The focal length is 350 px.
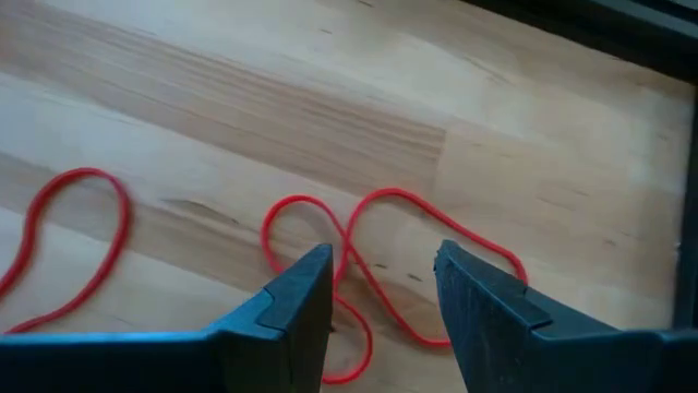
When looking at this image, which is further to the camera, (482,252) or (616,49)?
(616,49)

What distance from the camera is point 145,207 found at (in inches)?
4.84

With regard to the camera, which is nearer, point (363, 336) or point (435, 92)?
point (363, 336)

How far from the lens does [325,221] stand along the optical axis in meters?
0.128

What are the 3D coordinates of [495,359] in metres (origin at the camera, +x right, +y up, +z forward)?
(0.028, -0.032, 0.070)

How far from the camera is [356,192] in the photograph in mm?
131

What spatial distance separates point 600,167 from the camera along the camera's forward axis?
143 millimetres

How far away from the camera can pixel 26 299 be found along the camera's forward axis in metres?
0.113

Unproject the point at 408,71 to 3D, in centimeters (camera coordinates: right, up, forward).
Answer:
(2.1, 5.1, 14.4)

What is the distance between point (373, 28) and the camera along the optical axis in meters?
0.147

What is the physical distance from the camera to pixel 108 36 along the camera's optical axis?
135mm

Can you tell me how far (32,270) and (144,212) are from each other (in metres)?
0.038

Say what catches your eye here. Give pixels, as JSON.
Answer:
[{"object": "twisted red band", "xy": [370, 262]}]

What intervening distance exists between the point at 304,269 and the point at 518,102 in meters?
0.116

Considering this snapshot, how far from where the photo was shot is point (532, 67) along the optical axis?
150 mm
